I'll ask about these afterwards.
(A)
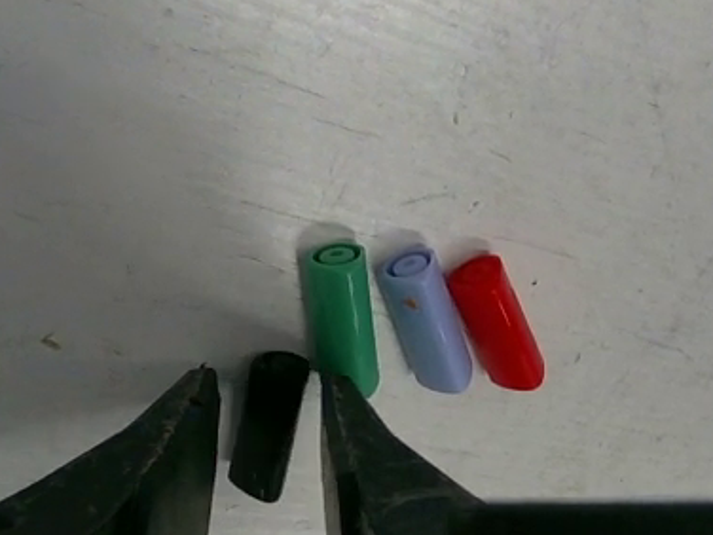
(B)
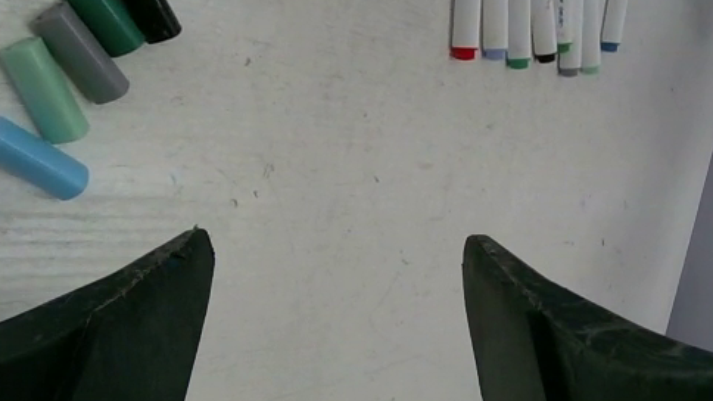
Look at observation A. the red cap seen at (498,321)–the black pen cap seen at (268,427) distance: 5.2 cm
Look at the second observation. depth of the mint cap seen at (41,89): 16.5 cm
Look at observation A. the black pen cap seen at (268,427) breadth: 1.2 cm
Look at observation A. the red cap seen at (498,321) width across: 1.2 cm
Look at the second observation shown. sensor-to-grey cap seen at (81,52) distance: 17.0 cm
